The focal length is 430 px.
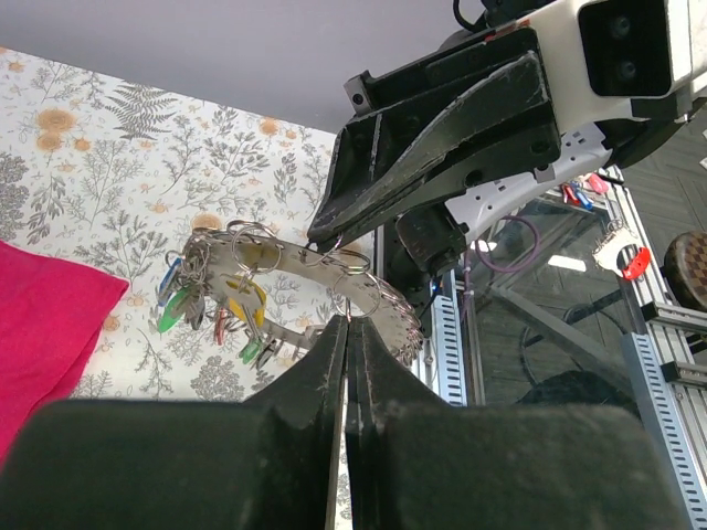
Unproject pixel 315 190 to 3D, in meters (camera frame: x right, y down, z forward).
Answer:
(-0.065, -0.127, 0.680)

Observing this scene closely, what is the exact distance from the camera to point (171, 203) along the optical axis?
589mm

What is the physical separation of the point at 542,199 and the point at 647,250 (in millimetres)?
232

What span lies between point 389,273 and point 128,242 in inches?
13.75

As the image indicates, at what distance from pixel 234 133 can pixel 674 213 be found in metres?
2.469

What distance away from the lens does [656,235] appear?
211.6cm

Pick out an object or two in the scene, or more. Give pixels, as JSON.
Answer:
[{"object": "flat grey keyring", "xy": [293, 262]}]

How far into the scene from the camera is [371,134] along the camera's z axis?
22.5 centimetres

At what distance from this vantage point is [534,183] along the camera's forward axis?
0.499m

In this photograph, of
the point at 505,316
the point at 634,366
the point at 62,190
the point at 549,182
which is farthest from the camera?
the point at 505,316

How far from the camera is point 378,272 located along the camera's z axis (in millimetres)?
638

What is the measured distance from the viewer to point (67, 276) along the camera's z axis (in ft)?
1.592

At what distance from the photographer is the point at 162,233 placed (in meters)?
0.564

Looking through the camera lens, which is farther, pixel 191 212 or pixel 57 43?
pixel 57 43

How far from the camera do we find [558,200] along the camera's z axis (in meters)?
0.869

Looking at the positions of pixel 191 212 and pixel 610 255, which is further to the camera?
pixel 610 255

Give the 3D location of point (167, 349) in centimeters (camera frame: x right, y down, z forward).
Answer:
(-21.8, 9.1, 49.3)

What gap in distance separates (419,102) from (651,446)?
7.90 inches
